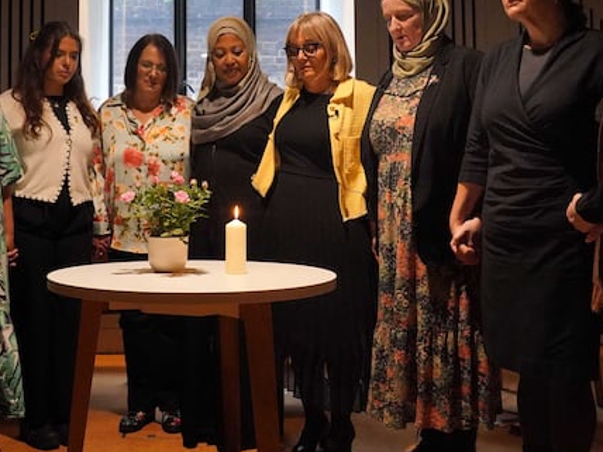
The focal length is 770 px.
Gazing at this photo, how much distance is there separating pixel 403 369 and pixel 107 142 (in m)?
1.56

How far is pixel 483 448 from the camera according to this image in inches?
124

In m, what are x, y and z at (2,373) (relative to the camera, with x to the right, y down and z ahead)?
(-1.02, 0.51, 2.60)

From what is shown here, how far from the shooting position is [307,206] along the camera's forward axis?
2.73 metres

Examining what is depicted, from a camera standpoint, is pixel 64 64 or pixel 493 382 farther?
pixel 64 64

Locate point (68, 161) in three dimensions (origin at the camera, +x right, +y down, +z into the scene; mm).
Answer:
(-932, -257, 3010)

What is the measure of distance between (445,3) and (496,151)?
0.68 meters

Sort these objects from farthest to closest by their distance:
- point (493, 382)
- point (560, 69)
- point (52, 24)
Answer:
1. point (52, 24)
2. point (493, 382)
3. point (560, 69)

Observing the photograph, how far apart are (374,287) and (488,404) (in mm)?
558

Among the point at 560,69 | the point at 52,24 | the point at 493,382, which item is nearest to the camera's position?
the point at 560,69

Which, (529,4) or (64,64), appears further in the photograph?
(64,64)

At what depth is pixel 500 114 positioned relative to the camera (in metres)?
2.10

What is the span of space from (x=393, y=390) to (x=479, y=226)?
0.58 metres

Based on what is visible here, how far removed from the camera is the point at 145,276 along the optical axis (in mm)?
2084

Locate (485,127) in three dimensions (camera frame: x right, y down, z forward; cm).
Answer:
(51, -28, 220)

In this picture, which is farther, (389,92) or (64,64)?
(64,64)

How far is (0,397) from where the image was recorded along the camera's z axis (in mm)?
2609

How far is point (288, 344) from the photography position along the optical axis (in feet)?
8.98

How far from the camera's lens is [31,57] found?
3.04 meters

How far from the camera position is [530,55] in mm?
2137

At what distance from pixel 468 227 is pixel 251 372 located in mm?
774

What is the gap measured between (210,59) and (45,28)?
2.24 ft

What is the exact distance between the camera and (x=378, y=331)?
2.53 meters
